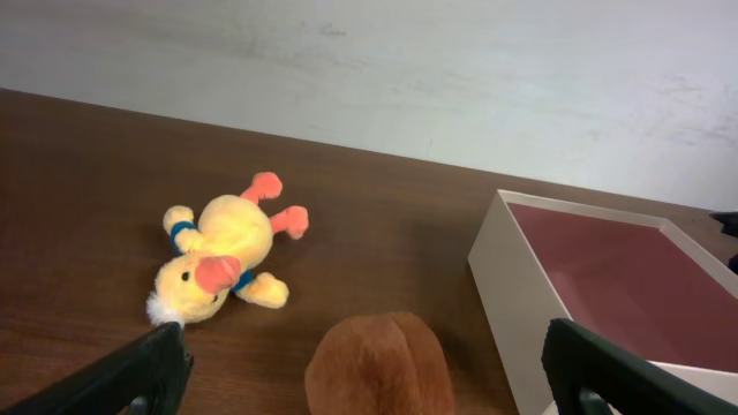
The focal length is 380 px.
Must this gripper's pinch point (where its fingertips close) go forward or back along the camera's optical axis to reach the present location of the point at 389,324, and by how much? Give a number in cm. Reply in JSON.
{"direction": "forward", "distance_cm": 11.3}

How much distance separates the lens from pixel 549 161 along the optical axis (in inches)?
25.57

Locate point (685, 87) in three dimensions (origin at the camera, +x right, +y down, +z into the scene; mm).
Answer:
(498, -192, 586)

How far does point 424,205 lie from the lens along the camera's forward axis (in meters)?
0.51

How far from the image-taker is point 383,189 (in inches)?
20.60

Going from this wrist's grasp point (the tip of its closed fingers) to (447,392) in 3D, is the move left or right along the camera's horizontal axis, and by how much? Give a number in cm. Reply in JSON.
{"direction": "right", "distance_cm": 4.1}

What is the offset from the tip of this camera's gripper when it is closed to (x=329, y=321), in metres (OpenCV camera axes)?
(-0.033, 0.060, 0.215)

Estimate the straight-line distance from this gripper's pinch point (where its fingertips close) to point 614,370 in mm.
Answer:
53

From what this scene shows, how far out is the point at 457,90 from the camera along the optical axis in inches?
22.89

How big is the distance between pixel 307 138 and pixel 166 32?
247mm

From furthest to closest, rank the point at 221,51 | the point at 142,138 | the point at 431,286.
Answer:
the point at 221,51 → the point at 142,138 → the point at 431,286

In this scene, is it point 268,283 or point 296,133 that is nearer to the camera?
point 268,283

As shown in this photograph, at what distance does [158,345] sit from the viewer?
0.08 meters

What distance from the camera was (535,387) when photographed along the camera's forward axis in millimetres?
256

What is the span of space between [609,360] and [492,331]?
0.926 ft

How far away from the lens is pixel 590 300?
1.305ft

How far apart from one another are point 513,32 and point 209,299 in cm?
53.0

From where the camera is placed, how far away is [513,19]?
0.53m

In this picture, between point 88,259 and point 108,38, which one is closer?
point 88,259

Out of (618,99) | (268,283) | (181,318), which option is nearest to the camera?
(181,318)

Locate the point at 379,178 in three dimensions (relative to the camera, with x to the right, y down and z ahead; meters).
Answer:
(0.014, -0.044, 0.549)

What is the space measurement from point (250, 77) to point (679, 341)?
61.5cm

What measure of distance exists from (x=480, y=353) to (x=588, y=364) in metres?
0.26

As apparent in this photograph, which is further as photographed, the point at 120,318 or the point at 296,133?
the point at 296,133

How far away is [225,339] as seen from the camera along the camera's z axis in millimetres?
276

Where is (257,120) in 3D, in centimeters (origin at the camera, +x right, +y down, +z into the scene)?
(-18.1, -14.1, 59.8)

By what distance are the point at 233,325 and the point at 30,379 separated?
0.12 meters
